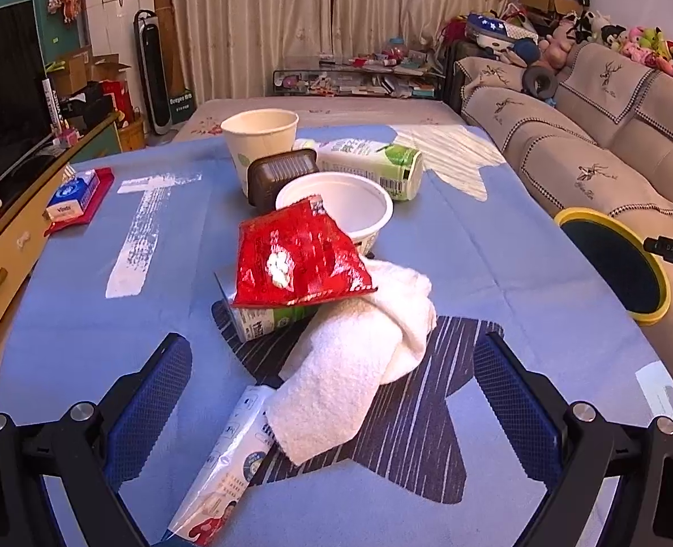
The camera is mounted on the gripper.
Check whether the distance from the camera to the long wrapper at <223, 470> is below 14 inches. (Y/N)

Y

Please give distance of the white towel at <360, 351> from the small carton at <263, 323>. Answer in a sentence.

A string stretched from the white towel at <360, 351> to the small carton at <263, 323> would measure 2.9 inches.

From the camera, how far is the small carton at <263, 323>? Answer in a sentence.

Along the camera's viewing axis, the small carton at <263, 323> is 9.0 inches out.

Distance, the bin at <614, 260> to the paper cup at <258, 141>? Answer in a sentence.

The 3D distance between the bin at <614, 260> and the paper cup at <258, 141> comes to 23.2 inches.

